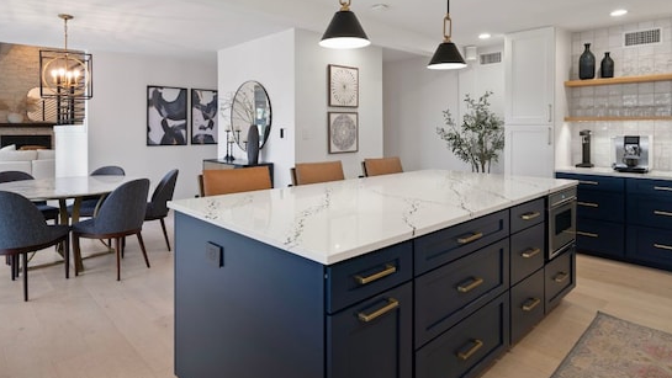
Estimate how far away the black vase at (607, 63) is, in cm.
439.5
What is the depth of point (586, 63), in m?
4.492
